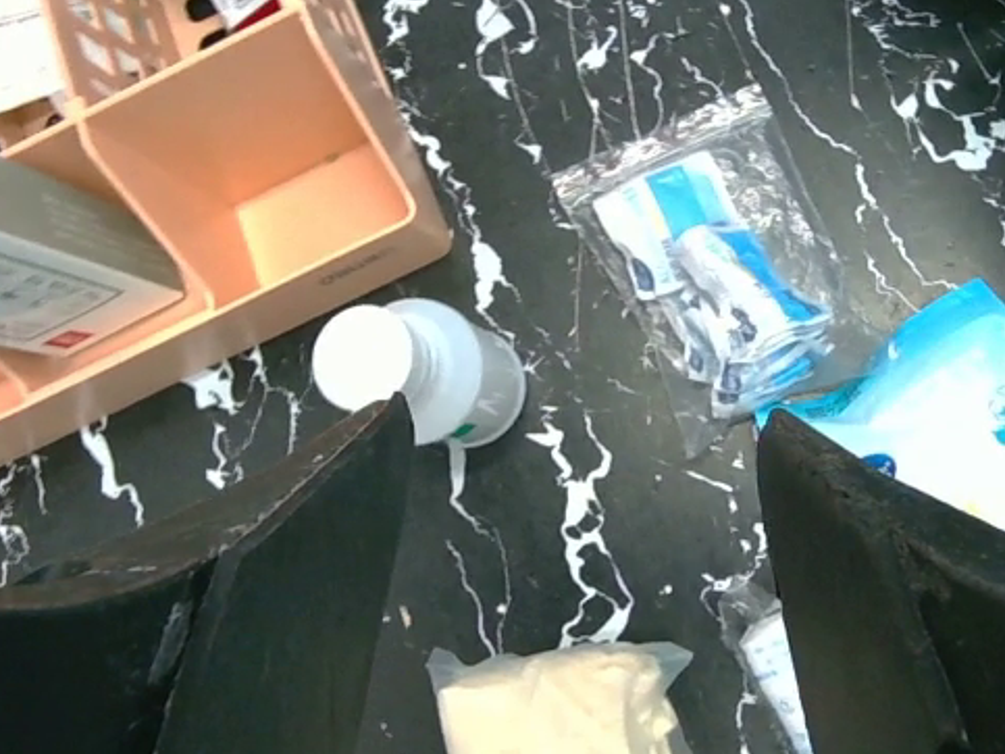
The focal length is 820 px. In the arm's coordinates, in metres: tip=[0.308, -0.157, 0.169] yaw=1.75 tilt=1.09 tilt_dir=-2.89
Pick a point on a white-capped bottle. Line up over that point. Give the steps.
White-capped bottle: at (408, 375)
Where the gripper would land: (643, 464)
Gap right in the picture: about -0.054 m
Gap up in the picture: about 0.019 m
Picture right, in the arm's axes = (cos(yaw), sin(yaw)) = (cos(1.75), sin(1.75)) = (-0.178, 0.984)
Picture up, in the arm's axes = (-sin(yaw), cos(yaw)) = (-0.984, -0.178)
Move = gap right * picture right + gap up * picture up = -0.054 * (-0.178, 0.984) + 0.019 * (-0.984, -0.178) = (-0.009, -0.057) m
Target = tip + move = (0.308, -0.157) + (-0.009, -0.057) = (0.299, -0.214) m
Length of the move = sqrt((-0.009)^2 + (-0.057)^2) = 0.058 m
Lined up before the move (within 0.02 m)? 0.058 >= 0.02, so no
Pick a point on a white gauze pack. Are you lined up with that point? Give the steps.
White gauze pack: at (567, 734)
Where the gripper would land: (643, 464)
Gap right in the picture: about -0.024 m
Gap up in the picture: about -0.087 m
Picture right, in the arm's axes = (cos(yaw), sin(yaw)) = (cos(1.75), sin(1.75)) = (-0.178, 0.984)
Picture up, in the arm's axes = (-sin(yaw), cos(yaw)) = (-0.984, -0.178)
Move = gap right * picture right + gap up * picture up = -0.024 * (-0.178, 0.984) + (-0.087) * (-0.984, -0.178) = (0.090, -0.008) m
Target = tip + move = (0.308, -0.157) + (0.090, -0.008) = (0.398, -0.165) m
Length of the move = sqrt(0.090^2 + (-0.008)^2) = 0.090 m
Lined up (within 0.02 m)? 0.090 >= 0.02, so no
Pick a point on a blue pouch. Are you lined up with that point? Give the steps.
Blue pouch: at (970, 421)
Where the gripper would land: (643, 464)
Gap right in the picture: about 0.107 m
Gap up in the picture: about 0.012 m
Picture right, in the arm's axes = (cos(yaw), sin(yaw)) = (cos(1.75), sin(1.75)) = (-0.178, 0.984)
Picture up, in the arm's axes = (-sin(yaw), cos(yaw)) = (-0.984, -0.178)
Move = gap right * picture right + gap up * picture up = 0.107 * (-0.178, 0.984) + 0.012 * (-0.984, -0.178) = (-0.031, 0.103) m
Target = tip + move = (0.308, -0.157) + (-0.031, 0.103) = (0.277, -0.054) m
Length of the move = sqrt((-0.031)^2 + 0.103^2) = 0.108 m
Lined up (within 0.02 m)? 0.108 >= 0.02, so no
